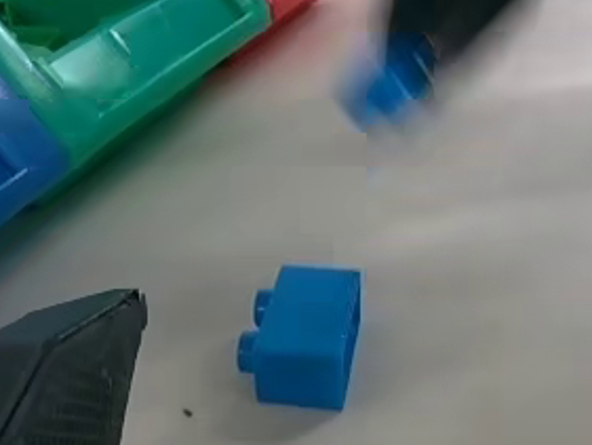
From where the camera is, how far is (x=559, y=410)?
0.557 feet

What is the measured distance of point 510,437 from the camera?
0.540 ft

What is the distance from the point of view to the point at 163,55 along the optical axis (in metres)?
0.26

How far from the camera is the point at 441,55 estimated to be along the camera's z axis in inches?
8.23

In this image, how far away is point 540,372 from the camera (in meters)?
0.18

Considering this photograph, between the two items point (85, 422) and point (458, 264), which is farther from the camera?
point (458, 264)

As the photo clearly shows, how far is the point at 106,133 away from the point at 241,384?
8.4 cm

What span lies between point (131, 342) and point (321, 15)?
0.31 metres

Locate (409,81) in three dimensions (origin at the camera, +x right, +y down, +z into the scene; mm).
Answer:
(29, -36, 211)

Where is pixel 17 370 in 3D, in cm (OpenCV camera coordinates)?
(-2.4, 1.3, 7.4)

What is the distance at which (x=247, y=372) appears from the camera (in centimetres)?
17.9

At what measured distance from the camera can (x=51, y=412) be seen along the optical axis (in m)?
0.07

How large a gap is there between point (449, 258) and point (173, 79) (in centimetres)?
10.1

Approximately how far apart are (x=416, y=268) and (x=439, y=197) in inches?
1.50

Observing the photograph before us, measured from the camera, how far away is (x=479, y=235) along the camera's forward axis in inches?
8.96

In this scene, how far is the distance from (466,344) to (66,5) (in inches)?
8.69

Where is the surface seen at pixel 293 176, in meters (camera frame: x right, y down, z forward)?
(0.000, -0.014, 0.262)

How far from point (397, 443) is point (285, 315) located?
3.6 cm

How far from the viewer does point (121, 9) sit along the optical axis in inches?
12.63
